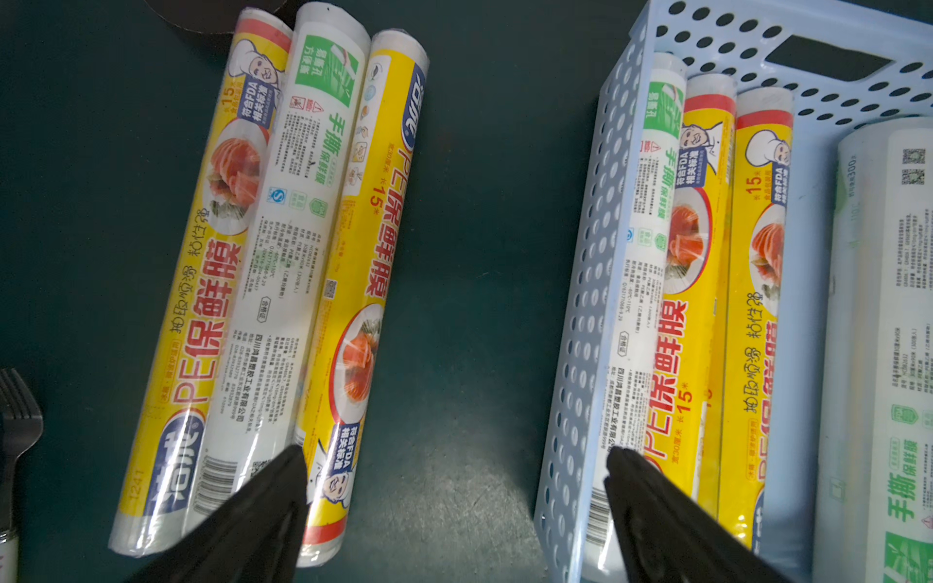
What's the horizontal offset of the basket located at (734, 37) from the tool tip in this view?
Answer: 15.7 cm to the right
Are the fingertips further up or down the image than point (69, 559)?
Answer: up
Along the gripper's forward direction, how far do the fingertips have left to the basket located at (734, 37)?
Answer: about 16.5 cm
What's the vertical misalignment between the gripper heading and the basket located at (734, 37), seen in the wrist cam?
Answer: 12.2 cm up
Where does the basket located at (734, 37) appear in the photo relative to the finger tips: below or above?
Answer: above
